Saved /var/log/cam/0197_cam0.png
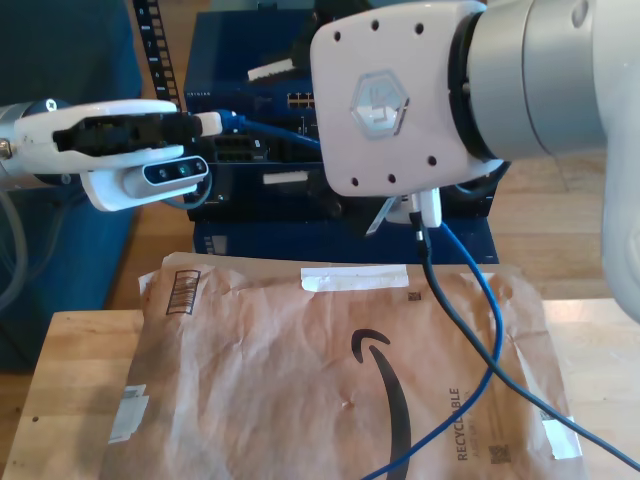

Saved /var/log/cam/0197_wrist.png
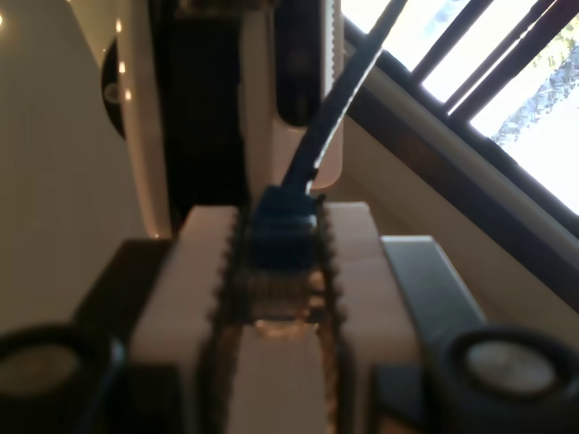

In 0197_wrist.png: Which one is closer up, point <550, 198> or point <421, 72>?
Should be point <550, 198>.
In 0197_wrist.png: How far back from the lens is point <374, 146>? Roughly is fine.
The camera is 3.0 metres from point <374, 146>.
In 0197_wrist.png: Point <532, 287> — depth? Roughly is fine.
About 2.8 metres.
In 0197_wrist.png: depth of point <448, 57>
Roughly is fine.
I'd say 3.2 metres.
